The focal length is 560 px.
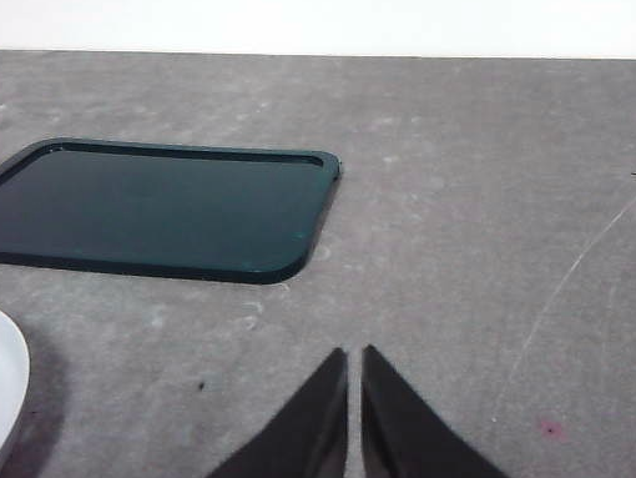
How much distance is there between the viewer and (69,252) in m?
0.356

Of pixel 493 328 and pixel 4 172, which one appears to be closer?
pixel 493 328

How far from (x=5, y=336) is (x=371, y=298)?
7.30 inches

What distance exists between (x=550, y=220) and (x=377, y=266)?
0.127 meters

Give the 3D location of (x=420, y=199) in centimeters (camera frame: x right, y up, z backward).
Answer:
(7.4, 2.9, -40.1)

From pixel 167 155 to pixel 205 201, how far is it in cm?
9.4

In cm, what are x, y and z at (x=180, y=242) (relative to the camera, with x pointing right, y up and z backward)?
(-8.7, -0.2, -36.4)

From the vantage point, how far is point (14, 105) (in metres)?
0.601

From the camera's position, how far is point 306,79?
2.056ft

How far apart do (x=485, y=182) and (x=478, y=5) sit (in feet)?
1.040

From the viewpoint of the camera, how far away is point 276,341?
0.292m

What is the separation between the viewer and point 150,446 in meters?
0.246

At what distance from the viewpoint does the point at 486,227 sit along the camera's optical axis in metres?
0.366

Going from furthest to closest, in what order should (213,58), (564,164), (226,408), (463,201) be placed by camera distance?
(213,58)
(564,164)
(463,201)
(226,408)

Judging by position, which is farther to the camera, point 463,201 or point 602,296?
point 463,201

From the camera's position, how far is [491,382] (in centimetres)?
26.0

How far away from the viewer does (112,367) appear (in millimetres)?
285

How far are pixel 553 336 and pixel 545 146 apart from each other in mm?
229

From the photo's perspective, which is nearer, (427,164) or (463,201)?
(463,201)

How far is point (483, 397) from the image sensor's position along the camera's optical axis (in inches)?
9.98

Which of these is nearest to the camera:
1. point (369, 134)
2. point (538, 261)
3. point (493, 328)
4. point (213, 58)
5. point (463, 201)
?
point (493, 328)

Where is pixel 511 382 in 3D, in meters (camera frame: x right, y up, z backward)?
(0.090, -0.067, -0.259)
